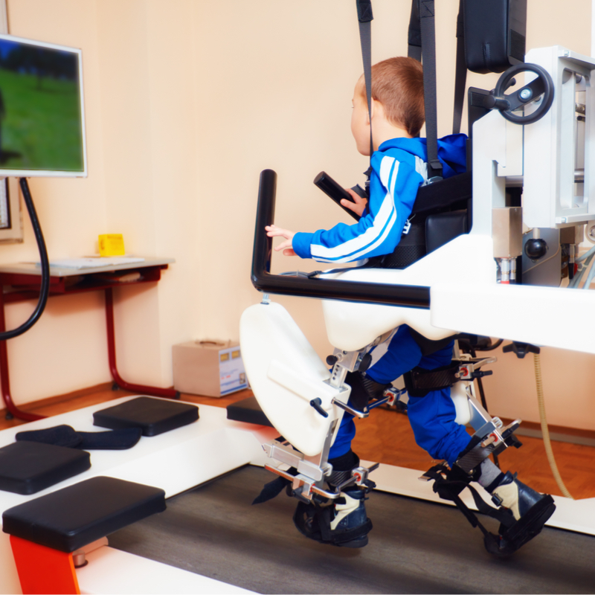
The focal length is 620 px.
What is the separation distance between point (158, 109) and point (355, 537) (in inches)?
111

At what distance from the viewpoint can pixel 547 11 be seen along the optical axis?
8.86 ft

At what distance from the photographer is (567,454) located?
2650 millimetres

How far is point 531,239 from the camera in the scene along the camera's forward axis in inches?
49.9

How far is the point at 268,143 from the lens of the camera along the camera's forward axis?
3666mm

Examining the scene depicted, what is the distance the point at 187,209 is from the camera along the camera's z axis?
392 centimetres

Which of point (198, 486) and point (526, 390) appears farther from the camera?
point (526, 390)

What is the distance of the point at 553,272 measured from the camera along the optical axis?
1333 mm

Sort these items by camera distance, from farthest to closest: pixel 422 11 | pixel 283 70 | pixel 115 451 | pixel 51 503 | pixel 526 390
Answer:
pixel 283 70 → pixel 526 390 → pixel 115 451 → pixel 51 503 → pixel 422 11

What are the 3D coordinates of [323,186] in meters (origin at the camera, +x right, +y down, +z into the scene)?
(0.07, -0.29, 1.62)

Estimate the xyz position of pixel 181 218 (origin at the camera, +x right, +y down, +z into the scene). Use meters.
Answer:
(-0.73, -0.50, 3.87)

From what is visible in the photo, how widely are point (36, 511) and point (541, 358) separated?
2301 mm

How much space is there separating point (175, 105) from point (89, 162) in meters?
0.62

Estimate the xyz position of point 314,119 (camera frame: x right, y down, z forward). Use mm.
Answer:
(98, -1003, 3465)

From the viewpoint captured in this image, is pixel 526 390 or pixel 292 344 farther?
pixel 526 390

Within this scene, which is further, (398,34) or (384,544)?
(398,34)

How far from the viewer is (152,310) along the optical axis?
373cm

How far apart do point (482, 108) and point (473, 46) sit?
0.15 metres

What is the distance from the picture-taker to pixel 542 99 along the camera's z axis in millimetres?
1064

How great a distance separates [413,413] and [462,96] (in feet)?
2.87

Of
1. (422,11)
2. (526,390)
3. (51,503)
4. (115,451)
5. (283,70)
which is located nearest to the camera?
(422,11)

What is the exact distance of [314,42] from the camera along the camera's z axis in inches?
134

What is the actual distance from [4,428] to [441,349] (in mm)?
2358
